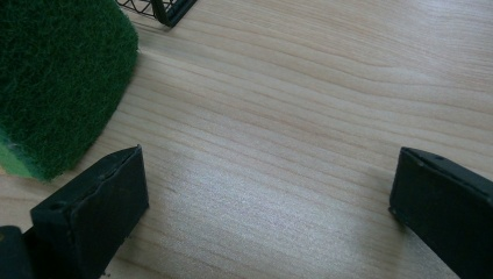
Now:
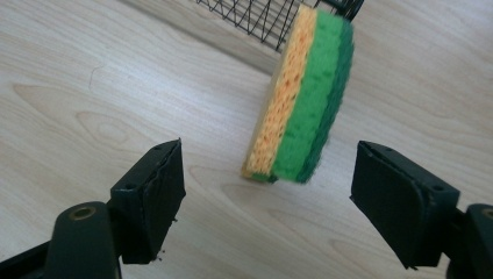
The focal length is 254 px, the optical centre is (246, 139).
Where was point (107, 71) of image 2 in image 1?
out of view
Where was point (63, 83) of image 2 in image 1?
out of view
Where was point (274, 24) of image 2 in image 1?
out of view
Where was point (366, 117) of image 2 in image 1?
[257, 75]
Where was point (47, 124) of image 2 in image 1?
out of view
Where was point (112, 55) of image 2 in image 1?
out of view
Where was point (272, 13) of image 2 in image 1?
out of view
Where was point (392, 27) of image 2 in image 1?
out of view
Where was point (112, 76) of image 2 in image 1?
out of view
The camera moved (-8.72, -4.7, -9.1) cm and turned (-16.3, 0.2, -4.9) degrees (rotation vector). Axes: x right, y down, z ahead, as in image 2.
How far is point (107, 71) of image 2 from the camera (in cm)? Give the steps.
Match in image 1: out of view, so can't triangulate
Estimated depth ~ 20.4 cm
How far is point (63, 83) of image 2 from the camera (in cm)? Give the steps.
Match in image 1: out of view, so can't triangulate
Estimated depth ~ 20.1 cm
